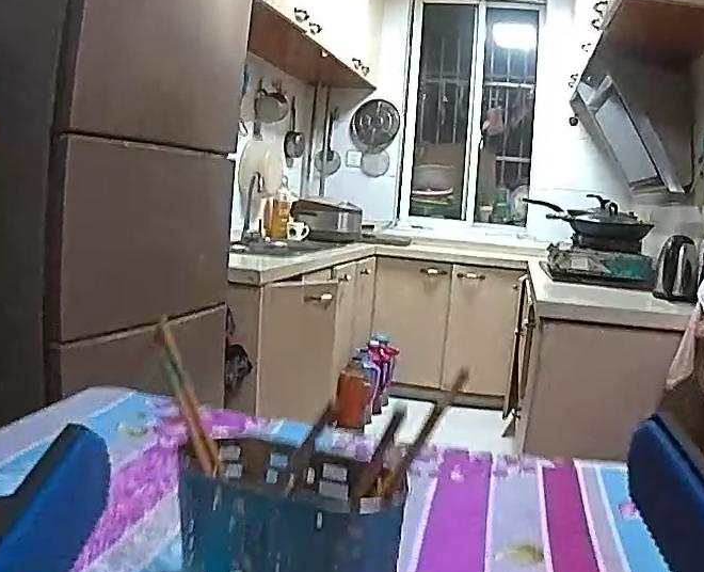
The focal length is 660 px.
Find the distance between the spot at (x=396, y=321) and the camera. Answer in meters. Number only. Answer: 3.34
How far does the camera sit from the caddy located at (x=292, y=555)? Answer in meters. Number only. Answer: 0.37
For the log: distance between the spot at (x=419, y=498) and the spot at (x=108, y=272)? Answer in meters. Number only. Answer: 0.71
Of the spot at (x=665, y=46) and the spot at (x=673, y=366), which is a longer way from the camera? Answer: spot at (x=665, y=46)
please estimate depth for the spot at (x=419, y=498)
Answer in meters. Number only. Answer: 0.66
